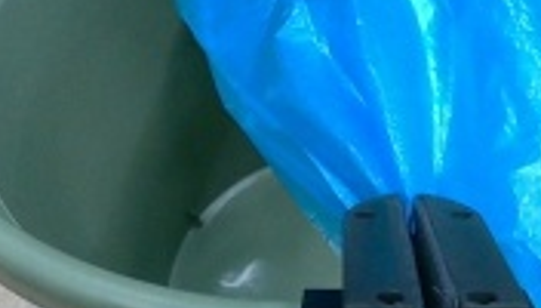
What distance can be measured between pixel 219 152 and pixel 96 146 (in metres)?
0.09

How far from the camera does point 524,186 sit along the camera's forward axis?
0.393 ft

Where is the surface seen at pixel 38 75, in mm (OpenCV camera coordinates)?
(-74, -24, 227)

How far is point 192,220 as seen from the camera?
0.35 meters

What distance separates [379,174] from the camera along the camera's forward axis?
132 millimetres

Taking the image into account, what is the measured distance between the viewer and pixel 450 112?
0.453 ft

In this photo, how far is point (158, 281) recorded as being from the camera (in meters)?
0.32

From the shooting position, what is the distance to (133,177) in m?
0.29

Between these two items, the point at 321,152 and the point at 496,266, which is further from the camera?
the point at 321,152

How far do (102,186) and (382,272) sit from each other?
19.8 centimetres

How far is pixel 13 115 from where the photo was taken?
0.21 metres

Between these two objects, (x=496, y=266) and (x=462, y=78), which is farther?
(x=462, y=78)

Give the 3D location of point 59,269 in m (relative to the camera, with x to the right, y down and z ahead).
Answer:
(-0.037, 0.021, 0.121)

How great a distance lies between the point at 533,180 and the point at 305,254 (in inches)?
8.79

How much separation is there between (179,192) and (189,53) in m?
0.07

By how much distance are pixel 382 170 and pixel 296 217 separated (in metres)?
0.22

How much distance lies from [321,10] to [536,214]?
7.2 cm

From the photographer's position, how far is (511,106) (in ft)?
0.43

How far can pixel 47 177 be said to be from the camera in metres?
0.22

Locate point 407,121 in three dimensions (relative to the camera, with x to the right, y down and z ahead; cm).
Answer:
(2.9, -0.7, 13.8)
